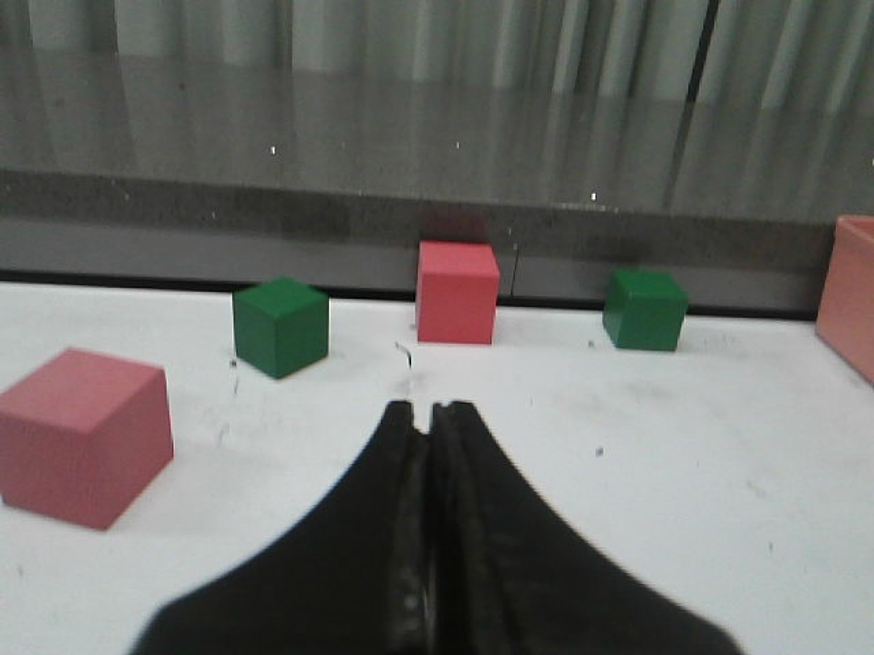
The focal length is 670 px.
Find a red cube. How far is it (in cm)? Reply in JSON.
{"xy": [86, 440], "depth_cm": 31.1}
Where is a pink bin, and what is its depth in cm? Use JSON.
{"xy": [844, 321], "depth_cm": 54.7}
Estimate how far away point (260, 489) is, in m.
0.367
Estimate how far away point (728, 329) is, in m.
0.590
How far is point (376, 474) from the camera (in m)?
0.092
